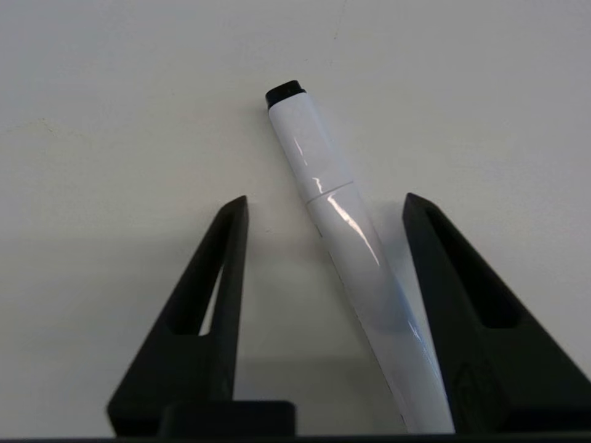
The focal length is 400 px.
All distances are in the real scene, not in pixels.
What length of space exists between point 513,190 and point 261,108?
8.8cm

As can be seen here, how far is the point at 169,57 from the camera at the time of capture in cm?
13.7

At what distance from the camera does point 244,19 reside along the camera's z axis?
0.455 feet

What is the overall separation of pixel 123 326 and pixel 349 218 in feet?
0.260

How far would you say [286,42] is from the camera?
0.451ft

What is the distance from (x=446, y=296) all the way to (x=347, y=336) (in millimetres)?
41

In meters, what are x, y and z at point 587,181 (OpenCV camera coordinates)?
(0.098, -0.013, 0.131)

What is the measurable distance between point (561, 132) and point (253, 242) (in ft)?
0.361

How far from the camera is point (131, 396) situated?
70 millimetres

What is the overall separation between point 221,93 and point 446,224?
0.084 m

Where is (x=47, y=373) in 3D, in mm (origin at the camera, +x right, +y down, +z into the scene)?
(-78, 48, 124)

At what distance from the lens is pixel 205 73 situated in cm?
13.6

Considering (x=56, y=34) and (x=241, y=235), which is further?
(x=56, y=34)

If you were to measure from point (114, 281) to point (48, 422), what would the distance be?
0.048 meters

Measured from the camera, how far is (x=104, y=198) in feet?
0.430

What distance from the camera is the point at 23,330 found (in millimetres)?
126

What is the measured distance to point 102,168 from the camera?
13.2 centimetres

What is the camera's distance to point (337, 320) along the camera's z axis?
126 mm

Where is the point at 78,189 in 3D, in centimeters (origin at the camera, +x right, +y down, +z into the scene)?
(-7.2, -1.0, 13.1)
